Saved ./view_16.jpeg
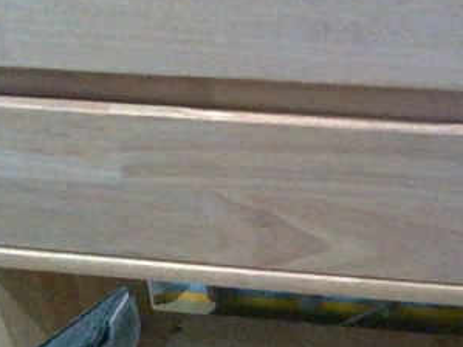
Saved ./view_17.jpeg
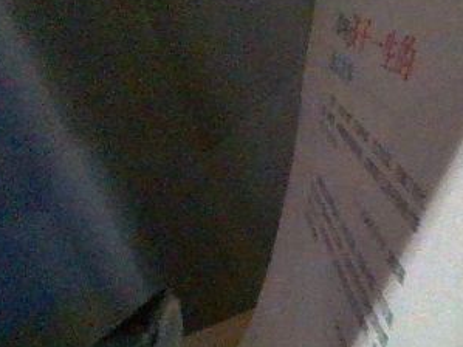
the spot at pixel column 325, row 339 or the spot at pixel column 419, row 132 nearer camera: the spot at pixel column 419, row 132
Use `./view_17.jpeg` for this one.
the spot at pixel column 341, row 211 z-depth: 0.122m
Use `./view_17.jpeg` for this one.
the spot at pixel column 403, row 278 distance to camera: 0.089m
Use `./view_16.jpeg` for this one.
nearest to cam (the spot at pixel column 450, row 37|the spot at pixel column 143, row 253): the spot at pixel column 450, row 37
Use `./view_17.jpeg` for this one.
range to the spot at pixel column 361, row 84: 0.116m
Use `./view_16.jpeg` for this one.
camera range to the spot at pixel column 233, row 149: 0.428m
